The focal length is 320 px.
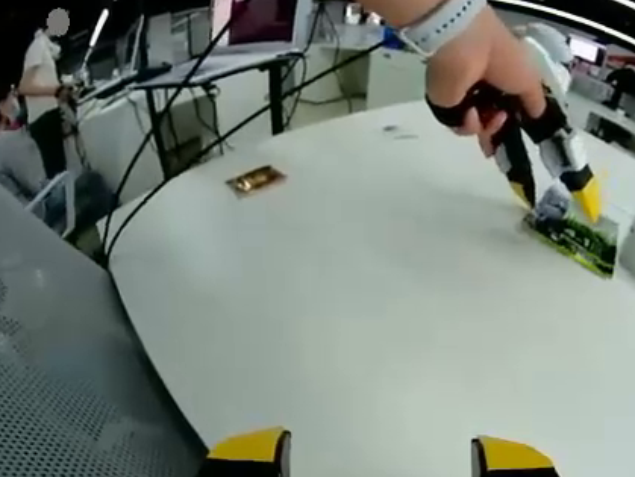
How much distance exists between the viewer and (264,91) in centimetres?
189.4

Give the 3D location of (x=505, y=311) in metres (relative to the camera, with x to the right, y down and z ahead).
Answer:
(0.137, 0.051, 0.202)

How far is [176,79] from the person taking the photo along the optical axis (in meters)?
0.517

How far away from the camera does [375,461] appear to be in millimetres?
131

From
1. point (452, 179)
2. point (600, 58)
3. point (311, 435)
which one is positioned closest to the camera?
point (311, 435)

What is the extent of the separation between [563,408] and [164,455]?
24.6 cm

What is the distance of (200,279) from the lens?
0.829ft

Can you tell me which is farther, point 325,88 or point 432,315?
point 325,88

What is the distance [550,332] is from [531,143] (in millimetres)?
508

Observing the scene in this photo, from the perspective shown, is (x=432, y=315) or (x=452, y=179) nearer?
(x=432, y=315)

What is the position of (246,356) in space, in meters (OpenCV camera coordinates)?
(-0.048, 0.073, 0.191)

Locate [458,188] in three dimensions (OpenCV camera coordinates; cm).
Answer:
(16.4, -6.4, 35.2)

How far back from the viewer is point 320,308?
21.9 centimetres

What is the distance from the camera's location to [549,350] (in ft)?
0.553

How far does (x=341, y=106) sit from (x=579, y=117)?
2377mm

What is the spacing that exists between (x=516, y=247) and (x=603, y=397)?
0.163 m

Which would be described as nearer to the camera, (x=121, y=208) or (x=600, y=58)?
(x=121, y=208)

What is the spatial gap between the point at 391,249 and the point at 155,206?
0.950 feet

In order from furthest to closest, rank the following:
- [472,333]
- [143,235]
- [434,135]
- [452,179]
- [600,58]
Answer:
[600,58]
[434,135]
[452,179]
[143,235]
[472,333]

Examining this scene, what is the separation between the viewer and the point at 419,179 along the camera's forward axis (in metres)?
0.369

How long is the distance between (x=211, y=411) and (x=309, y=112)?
3.328 m

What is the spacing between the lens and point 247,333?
20.6 centimetres

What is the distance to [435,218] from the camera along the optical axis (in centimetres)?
30.0
